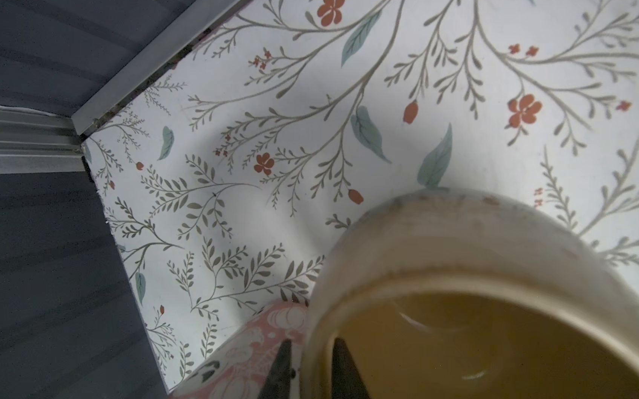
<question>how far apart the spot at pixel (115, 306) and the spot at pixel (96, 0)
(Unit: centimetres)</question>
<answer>28.7 centimetres</answer>
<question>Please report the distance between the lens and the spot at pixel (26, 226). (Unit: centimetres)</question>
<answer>24.5 centimetres</answer>
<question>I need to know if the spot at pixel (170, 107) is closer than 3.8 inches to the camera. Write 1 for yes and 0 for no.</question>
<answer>0</answer>
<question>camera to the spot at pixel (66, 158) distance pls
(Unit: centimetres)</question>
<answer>27.7 centimetres</answer>
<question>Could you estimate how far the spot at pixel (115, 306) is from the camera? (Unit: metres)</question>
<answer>0.290 metres</answer>
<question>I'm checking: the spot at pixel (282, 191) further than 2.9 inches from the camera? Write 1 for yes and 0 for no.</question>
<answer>1</answer>
